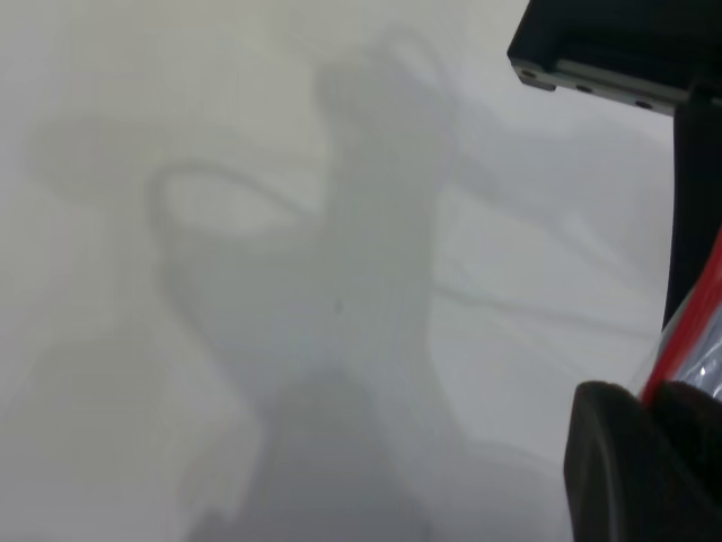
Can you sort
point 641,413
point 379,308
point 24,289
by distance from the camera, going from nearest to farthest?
point 641,413
point 24,289
point 379,308

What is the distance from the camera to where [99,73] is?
0.935 ft

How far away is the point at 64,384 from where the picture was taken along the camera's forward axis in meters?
0.231

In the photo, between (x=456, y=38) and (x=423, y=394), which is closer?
(x=423, y=394)

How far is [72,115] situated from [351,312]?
0.137 m

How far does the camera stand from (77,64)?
281mm

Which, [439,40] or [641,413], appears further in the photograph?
[439,40]

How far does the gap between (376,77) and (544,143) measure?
10.9 cm

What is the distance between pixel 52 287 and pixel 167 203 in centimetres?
5.7

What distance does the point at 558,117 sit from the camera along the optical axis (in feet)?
1.373

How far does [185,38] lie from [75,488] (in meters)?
0.198

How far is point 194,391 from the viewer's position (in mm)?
250

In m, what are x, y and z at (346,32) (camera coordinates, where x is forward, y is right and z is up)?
(0.364, -0.011, 0.130)

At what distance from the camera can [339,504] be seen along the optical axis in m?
0.264

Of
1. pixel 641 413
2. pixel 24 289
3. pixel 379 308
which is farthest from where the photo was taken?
pixel 379 308

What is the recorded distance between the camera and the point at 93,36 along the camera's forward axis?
0.948ft

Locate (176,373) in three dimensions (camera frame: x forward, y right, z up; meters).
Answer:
(0.250, -0.069, -0.034)

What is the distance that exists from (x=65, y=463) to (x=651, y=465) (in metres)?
0.186

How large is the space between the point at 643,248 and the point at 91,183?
301 mm

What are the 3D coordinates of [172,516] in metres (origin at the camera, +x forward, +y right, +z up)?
(0.230, -0.065, -0.079)

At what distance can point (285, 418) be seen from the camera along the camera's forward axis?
26.5 centimetres

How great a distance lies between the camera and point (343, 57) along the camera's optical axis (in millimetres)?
357

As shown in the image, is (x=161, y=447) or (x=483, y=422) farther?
(x=483, y=422)
